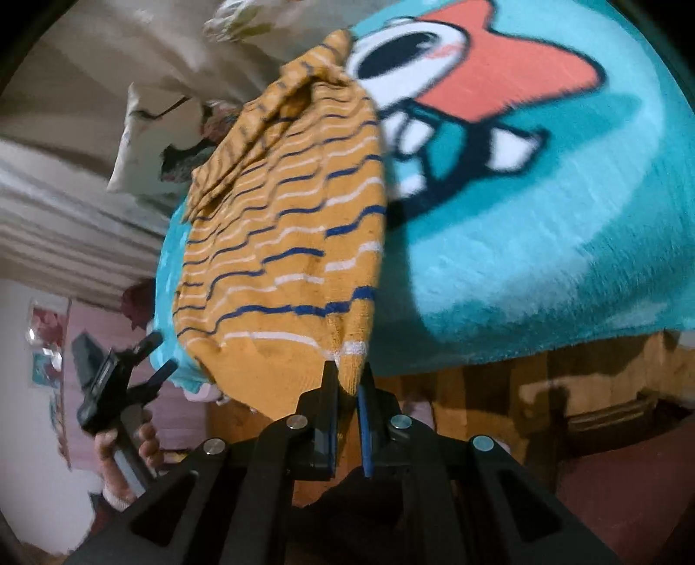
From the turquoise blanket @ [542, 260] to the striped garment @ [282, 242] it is 17 centimetres.
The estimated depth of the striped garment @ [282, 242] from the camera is 20 centimetres.
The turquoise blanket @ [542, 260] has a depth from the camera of 10 centimetres.
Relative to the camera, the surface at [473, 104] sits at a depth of 13 centimetres.
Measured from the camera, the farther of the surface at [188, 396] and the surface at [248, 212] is the surface at [188, 396].
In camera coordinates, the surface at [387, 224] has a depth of 15 centimetres.
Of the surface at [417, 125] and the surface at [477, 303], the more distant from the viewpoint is the surface at [417, 125].
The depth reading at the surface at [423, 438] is 7 centimetres.
